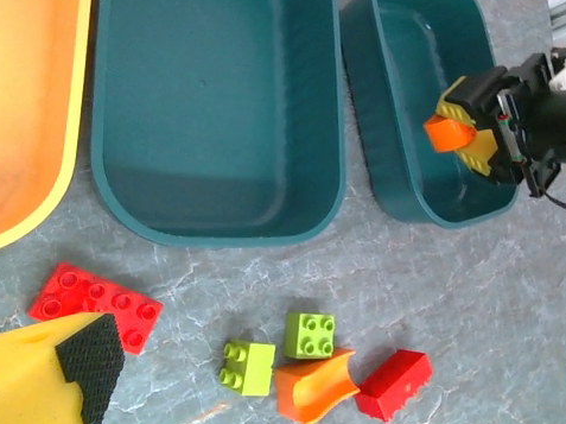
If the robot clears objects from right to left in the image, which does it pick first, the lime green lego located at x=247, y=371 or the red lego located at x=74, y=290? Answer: The lime green lego.
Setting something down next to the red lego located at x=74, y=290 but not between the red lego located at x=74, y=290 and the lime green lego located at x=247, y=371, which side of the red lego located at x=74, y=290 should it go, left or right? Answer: Left.
